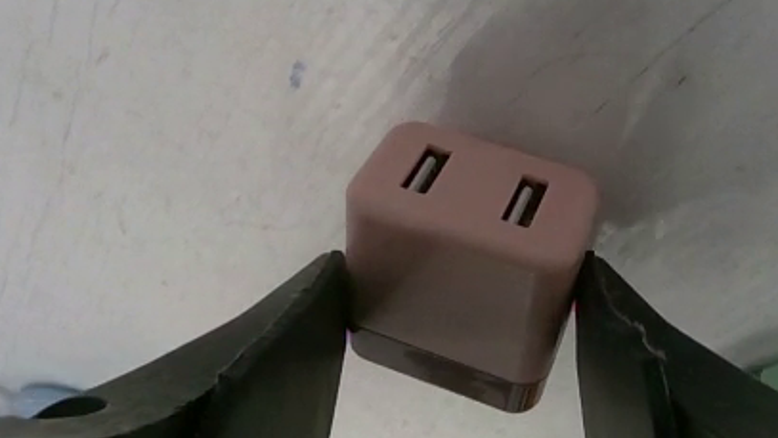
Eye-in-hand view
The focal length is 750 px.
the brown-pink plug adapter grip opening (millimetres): 38
